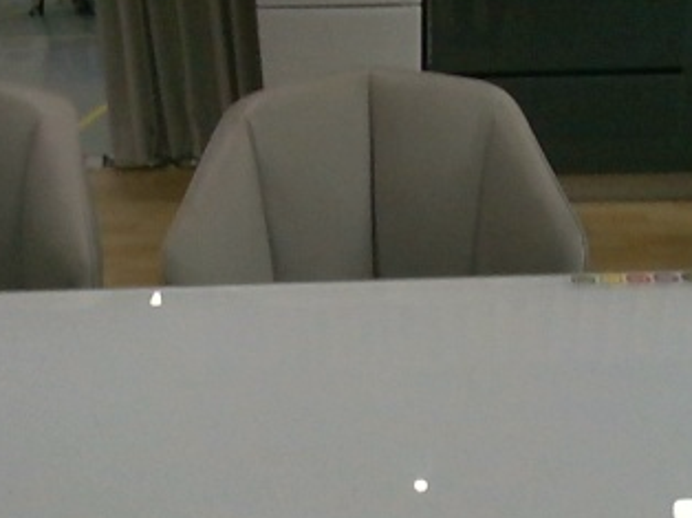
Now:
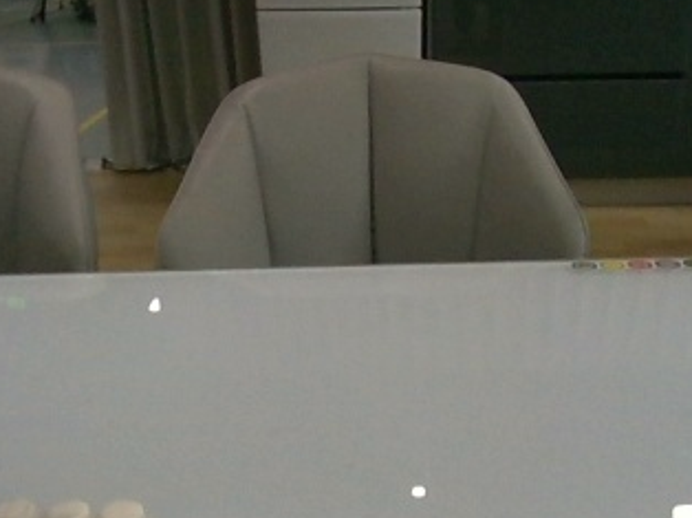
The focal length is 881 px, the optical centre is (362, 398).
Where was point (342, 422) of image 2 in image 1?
[345, 443]
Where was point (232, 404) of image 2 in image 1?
[237, 425]
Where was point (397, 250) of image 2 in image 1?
[399, 261]
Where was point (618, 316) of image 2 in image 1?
[616, 331]
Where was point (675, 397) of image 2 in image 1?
[672, 417]
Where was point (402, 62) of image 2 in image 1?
[402, 75]
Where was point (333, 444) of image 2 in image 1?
[337, 466]
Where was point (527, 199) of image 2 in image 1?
[527, 212]
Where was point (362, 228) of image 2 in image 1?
[364, 239]
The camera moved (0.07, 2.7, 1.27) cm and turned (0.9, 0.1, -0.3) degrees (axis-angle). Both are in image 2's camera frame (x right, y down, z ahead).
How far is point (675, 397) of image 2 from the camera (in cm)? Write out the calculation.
In image 1: (672, 417)
Lens distortion: small
With the camera's turn undone = (672, 417) rotated by (-0.9, -0.1, 0.3) degrees = (670, 432)
Shift in y = 432 - 397 = 35 px
Pixels from centre = 432 - 398 = 34 px
Depth = (focal length × move down - pixels from centre × move ahead) / shift = (881 × 2.7 - 34 × 1.27) / 35 = (2378.7 - 43.18) / 35 = 2335.52 / 35 = 66.7 cm
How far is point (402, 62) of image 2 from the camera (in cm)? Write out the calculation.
In image 1: (402, 75)
Lens distortion: small
With the camera's turn undone = (402, 75) rotated by (-0.9, -0.1, 0.3) degrees = (402, 91)
Shift in y = 91 - 62 = 29 px
Pixels from centre = 91 - 398 = -307 px
Depth = (focal length × move down - pixels from centre × move ahead) / shift = (881 × 2.7 - (-307) × 1.27) / 29 = (2378.7 - (-389.89)) / 29 = 2768.59 / 29 = 95.5 cm
